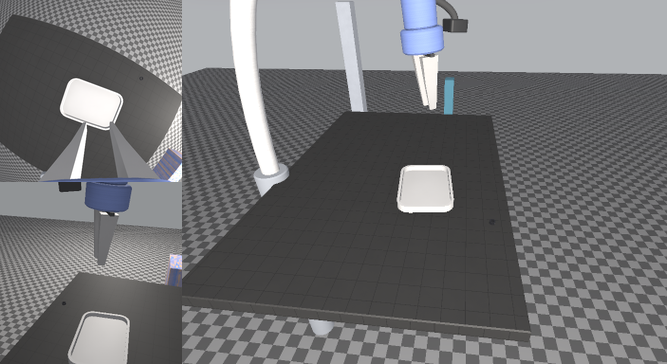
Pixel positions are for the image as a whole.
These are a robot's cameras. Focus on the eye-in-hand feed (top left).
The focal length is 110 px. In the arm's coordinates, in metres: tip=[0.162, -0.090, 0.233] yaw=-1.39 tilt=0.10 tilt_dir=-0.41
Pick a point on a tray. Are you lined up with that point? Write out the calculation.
Tray: pixel (90, 104)
Spot straight below the gripper: (93, 101)
Gap right in the picture ≈ -0.010 m
Gap up in the picture ≈ -0.007 m
Picture right, in the arm's axes = (cos(yaw), sin(yaw)) = (cos(-1.39), sin(-1.39)) = (0.180, -0.984)
Picture up, in the arm's axes = (-sin(yaw), cos(yaw)) = (0.984, 0.180)
Move = gap right × picture right + gap up × picture up = -0.010 × (0.180, -0.984) + (-0.007) × (0.984, 0.180) = (-0.009, 0.009) m
Target = tip + move = (0.162, -0.090) + (-0.009, 0.009) = (0.153, -0.081) m
Length of the move = √((-0.009)² + 0.009²) = 0.013 m
Lined up (within 0.02 m)? 0.013 < 0.02, so yes
